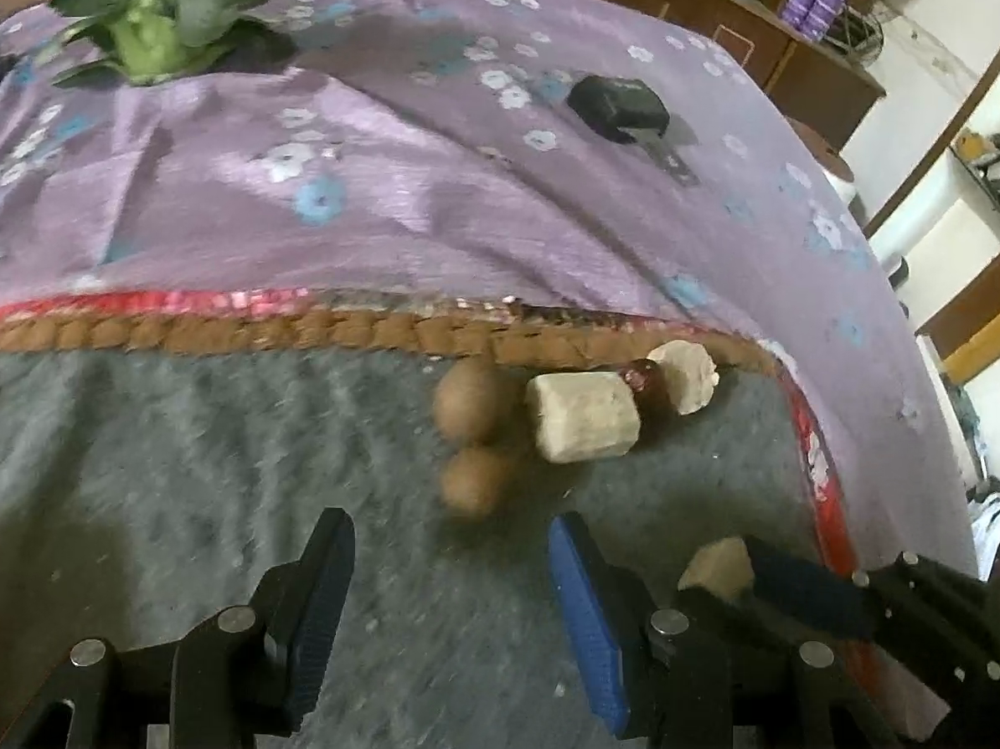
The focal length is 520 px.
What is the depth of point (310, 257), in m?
0.18
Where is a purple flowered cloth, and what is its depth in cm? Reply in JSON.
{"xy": [420, 155], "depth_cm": 20.1}
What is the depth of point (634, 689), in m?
0.07
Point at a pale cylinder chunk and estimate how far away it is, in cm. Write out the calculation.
Pixel: (588, 416)
Edge pixels: (535, 421), (636, 408)
Apparent size = √((636 - 535)² + (421 - 408)²) = 102 px
True size ≈ 3.0 cm
Depth = focal length · true size / apparent size = 520 · 3.0 / 102 = 15.3 cm
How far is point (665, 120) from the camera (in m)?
0.26
